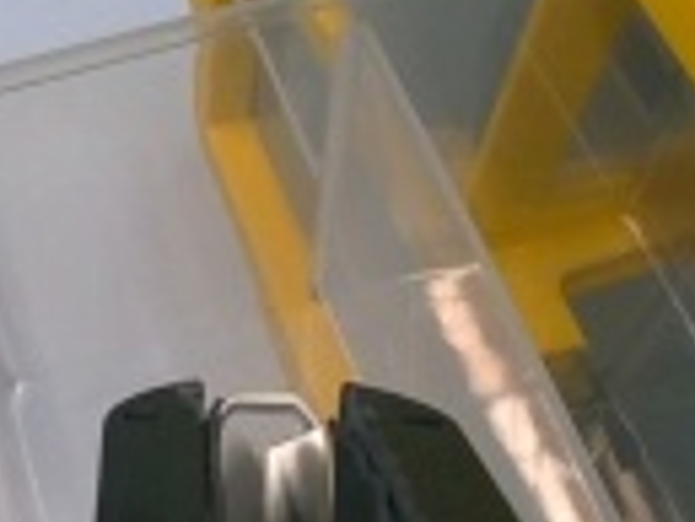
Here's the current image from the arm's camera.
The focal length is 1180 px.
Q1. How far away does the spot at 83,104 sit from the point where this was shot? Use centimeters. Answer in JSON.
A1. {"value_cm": 17.0}

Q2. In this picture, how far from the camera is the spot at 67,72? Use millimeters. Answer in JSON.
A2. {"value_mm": 163}

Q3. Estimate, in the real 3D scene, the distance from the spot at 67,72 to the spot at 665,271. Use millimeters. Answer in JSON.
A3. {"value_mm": 129}

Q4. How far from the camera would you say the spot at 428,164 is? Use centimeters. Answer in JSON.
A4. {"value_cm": 16.2}

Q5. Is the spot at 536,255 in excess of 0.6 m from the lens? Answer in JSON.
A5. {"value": false}

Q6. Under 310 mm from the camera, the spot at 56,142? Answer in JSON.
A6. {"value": true}

